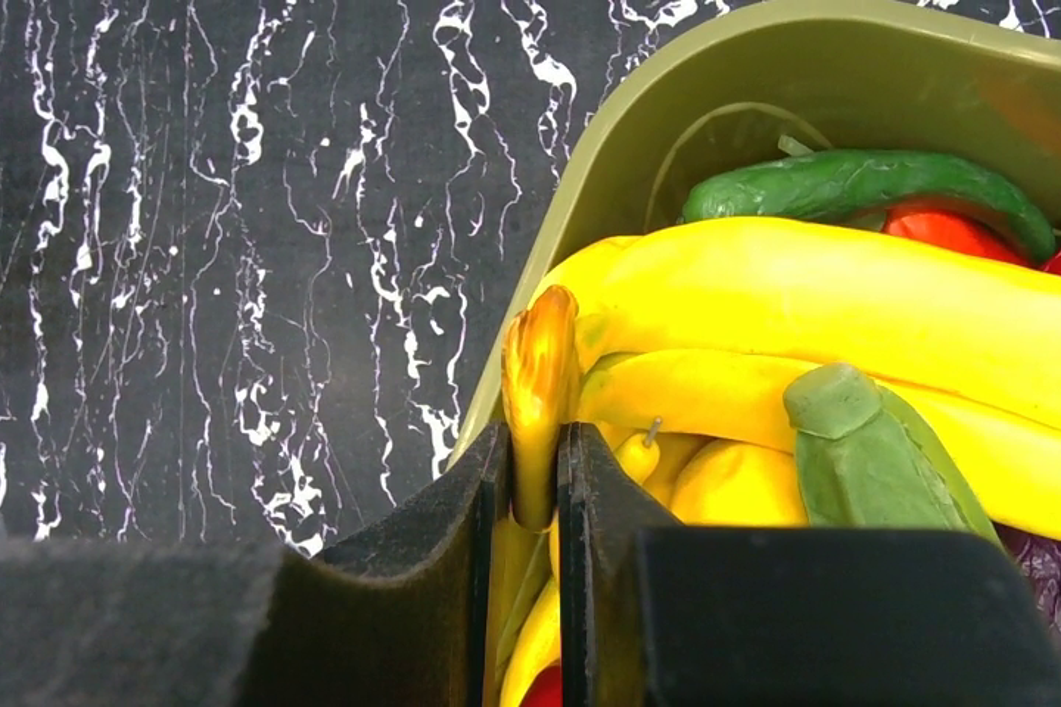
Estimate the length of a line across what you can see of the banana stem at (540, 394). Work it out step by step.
True span ≈ 4.9 cm
Endpoints: (540, 295), (540, 529)
Span in the image = 529 − 295 = 234 px
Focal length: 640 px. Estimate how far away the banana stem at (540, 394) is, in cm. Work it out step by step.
Depth = focal length × true span ÷ span in the image = 640 × 4.9 ÷ 234 = 13.4 cm
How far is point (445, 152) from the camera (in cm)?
39.7
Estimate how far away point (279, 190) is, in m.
0.424
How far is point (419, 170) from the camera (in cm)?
40.1
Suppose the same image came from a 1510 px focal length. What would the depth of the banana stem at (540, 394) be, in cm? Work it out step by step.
Depth = focal length × true span ÷ span in the image = 1510 × 4.9 ÷ 234 = 31.6 cm
